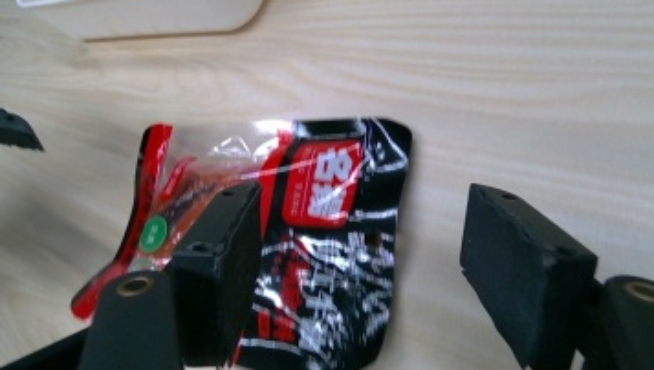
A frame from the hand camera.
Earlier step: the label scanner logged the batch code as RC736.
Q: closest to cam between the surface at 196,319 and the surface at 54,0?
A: The surface at 196,319.
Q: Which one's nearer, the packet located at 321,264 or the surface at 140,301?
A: The surface at 140,301.
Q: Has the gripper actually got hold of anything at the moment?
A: No, its fingers are open and nothing is held between them, though one finger is over the packet.
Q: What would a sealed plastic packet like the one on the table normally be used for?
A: It is normally used to hold and protect a product, such as food, until it is opened.
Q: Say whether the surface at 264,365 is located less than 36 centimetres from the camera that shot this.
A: Yes.
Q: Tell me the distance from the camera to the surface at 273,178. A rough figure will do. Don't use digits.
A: Nineteen centimetres.
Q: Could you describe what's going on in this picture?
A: A shiny black and red packet with a clear section lies on a pale wood-grain surface. Two black gripper fingers reach in from the bottom of the view, one of them over the packet. Part of a white object, perhaps a container, shows at the top left.
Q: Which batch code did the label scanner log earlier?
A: The label scanner logged batch code RC736.
